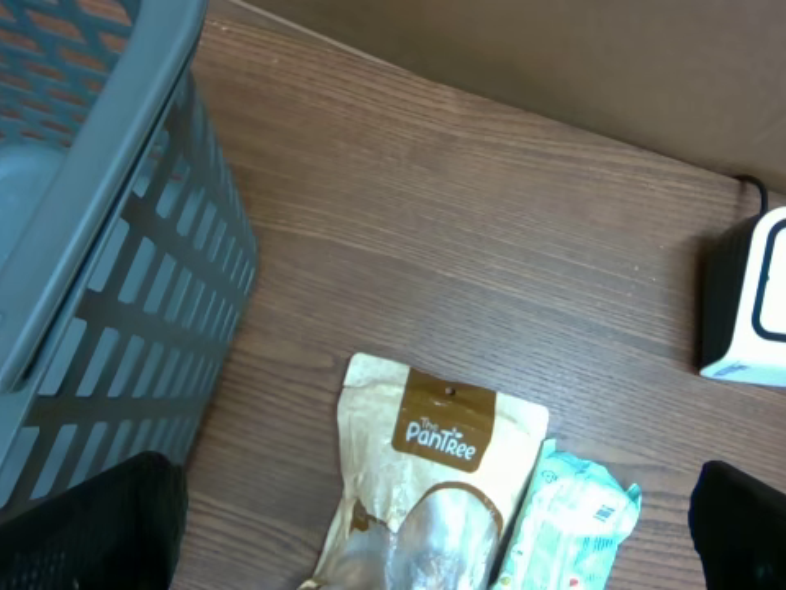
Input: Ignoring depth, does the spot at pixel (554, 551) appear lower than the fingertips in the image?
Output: yes
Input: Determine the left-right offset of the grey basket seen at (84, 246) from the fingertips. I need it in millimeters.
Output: left 98 millimeters
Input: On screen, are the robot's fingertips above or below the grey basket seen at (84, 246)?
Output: below
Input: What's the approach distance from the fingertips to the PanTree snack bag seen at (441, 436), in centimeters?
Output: 21.7 centimeters
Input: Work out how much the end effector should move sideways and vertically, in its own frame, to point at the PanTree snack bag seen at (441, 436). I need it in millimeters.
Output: right 5 millimeters, down 177 millimeters
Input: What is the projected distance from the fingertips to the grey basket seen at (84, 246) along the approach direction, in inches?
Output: 2.7 inches
